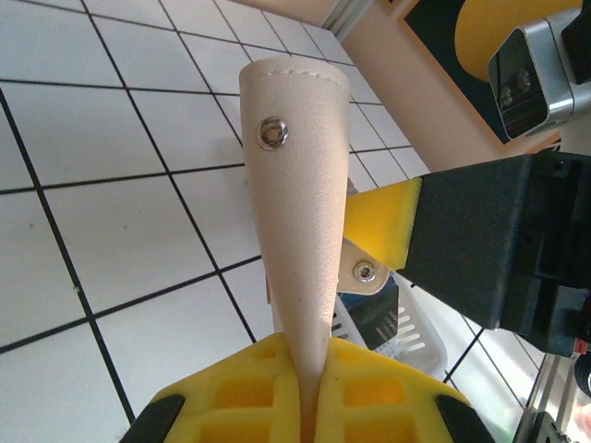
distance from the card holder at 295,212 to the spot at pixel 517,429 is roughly 50.1 centimeters
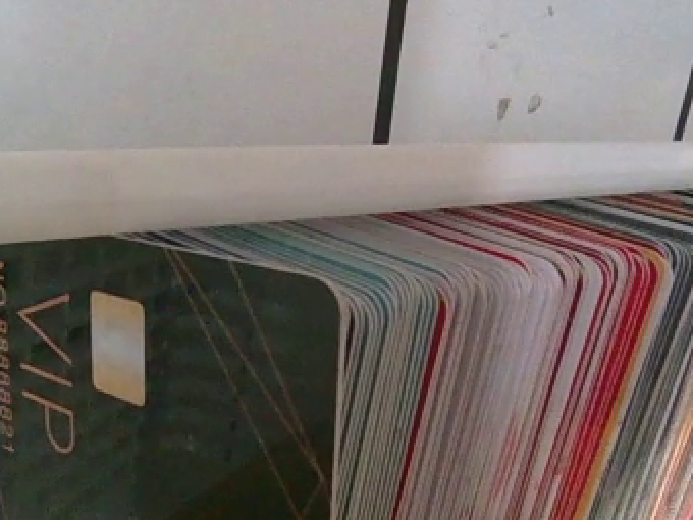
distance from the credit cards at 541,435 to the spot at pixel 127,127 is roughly 7.3 centimeters
